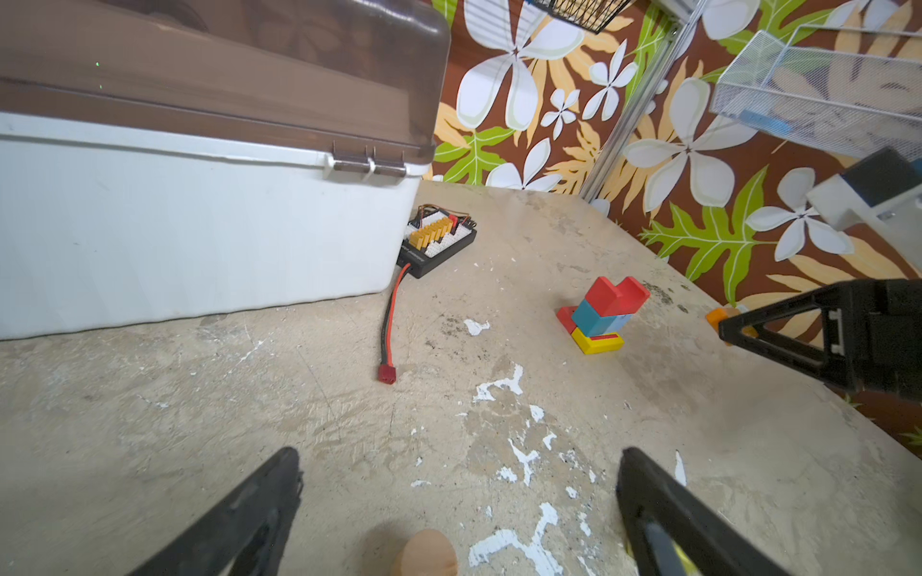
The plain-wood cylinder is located 99 mm from the end effector's fingertips.
